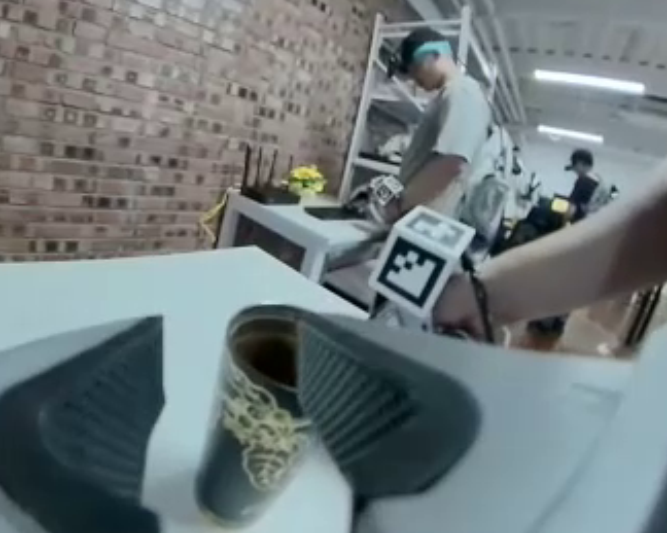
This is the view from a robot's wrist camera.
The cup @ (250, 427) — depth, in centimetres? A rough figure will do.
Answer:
In camera coordinates, the cup @ (250, 427) has a depth of 17 cm.
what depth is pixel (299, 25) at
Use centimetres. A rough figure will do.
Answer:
The camera is separated from pixel (299, 25) by 121 cm.
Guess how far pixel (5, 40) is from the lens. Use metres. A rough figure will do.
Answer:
Pixel (5, 40) sits 0.37 m from the camera.
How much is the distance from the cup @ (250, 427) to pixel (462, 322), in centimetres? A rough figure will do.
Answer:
The 3D distance between the cup @ (250, 427) and pixel (462, 322) comes to 23 cm.
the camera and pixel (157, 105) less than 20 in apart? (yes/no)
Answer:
no
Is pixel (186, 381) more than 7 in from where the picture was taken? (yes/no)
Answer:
yes
